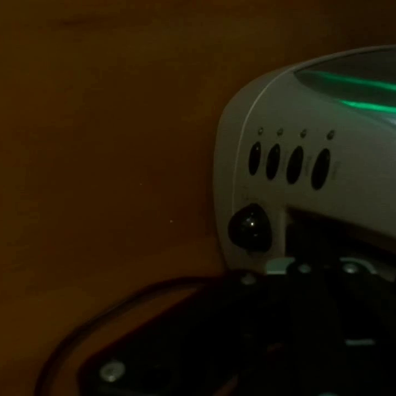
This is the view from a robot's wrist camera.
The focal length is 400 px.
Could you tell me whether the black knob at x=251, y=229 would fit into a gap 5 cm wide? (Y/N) Y.
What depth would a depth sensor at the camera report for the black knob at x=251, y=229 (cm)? Around 20.2 cm.
